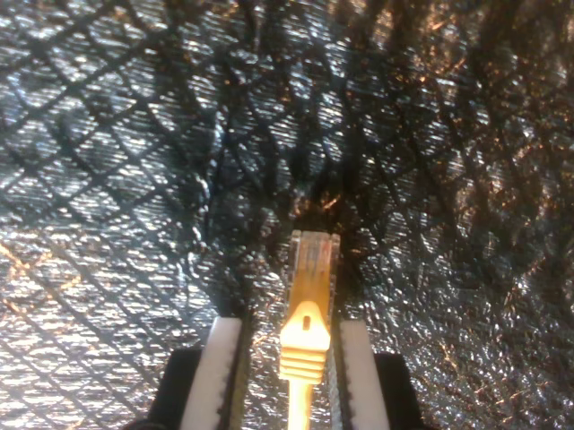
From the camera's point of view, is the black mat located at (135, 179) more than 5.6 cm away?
yep
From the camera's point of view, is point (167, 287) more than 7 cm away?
yep
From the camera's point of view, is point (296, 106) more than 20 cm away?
nope
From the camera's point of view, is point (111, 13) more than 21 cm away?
nope
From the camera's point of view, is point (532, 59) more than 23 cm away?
nope
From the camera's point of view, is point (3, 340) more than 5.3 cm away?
yep
